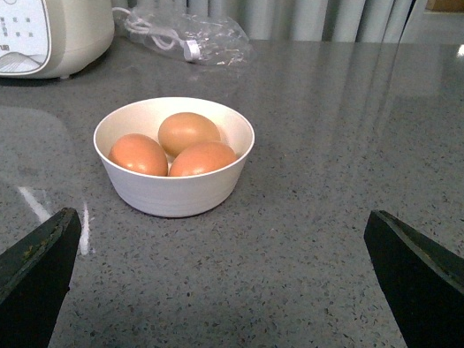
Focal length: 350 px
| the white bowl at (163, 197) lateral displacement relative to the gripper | 1 in left. |
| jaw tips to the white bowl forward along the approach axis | 4 in. |
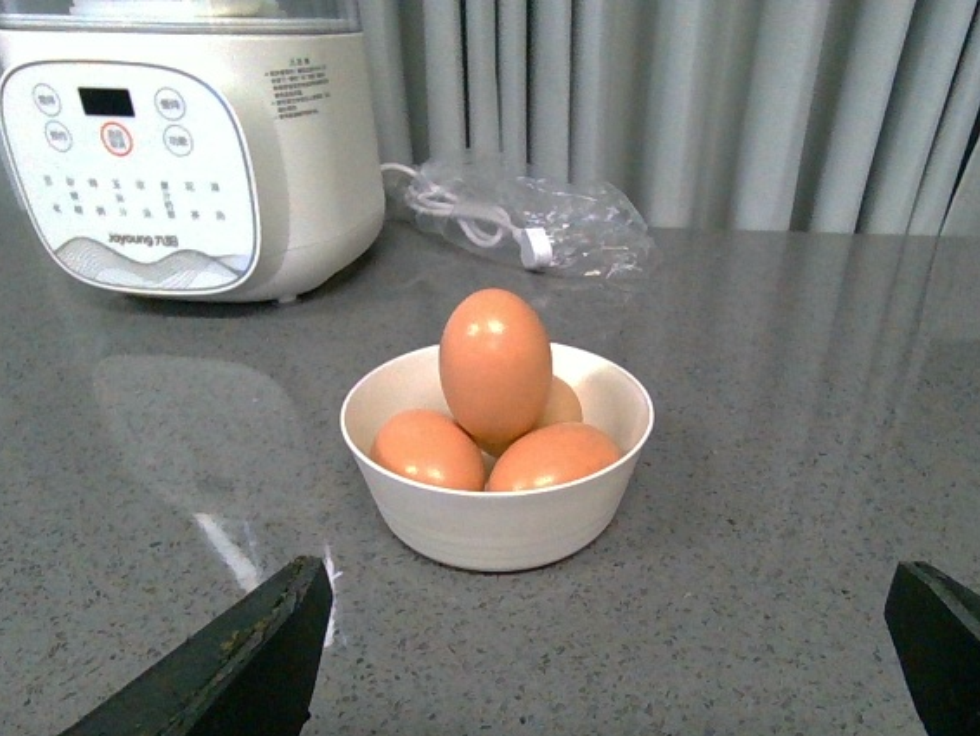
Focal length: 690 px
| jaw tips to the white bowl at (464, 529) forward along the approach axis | 4 in. |
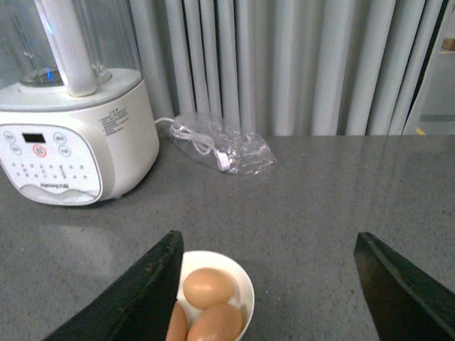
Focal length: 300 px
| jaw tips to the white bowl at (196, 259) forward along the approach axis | 6 in. |
